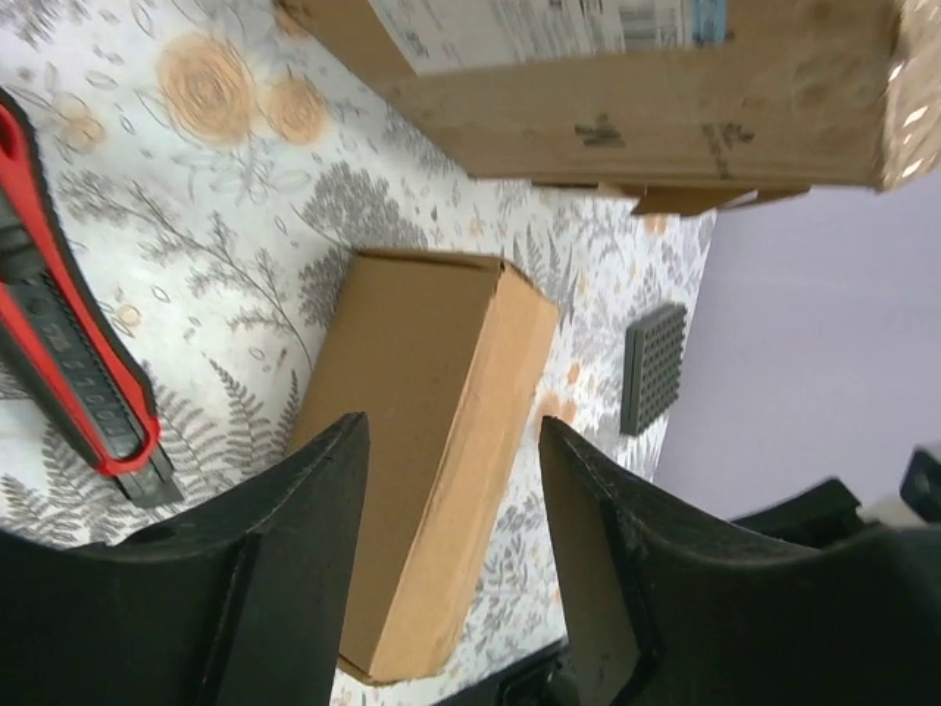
> Hooking the red-and-black utility knife at (61, 346) and towing it leftward across the picture would take it which way, toward the centre or away from the centre?
Away from the centre
> If I rotate the picture 90 degrees clockwise, is the gripper below or above the red-and-black utility knife at (61, 346)?
Below
